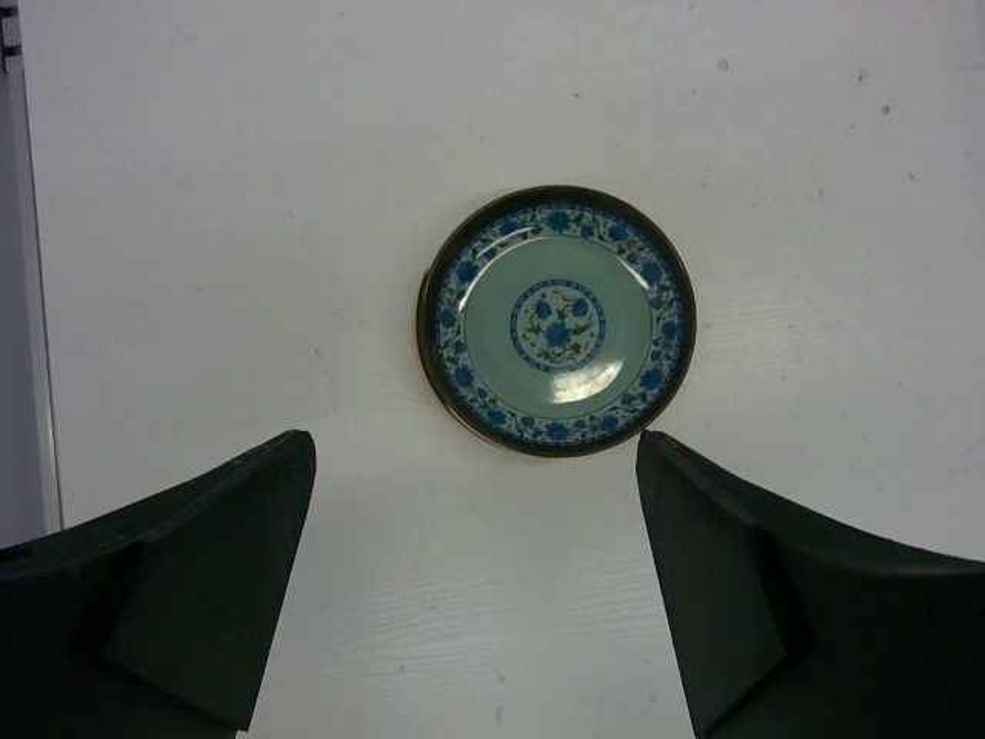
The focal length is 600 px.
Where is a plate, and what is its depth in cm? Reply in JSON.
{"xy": [556, 304], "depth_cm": 33.6}
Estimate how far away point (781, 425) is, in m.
0.37
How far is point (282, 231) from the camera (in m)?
0.39
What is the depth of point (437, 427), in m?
0.37
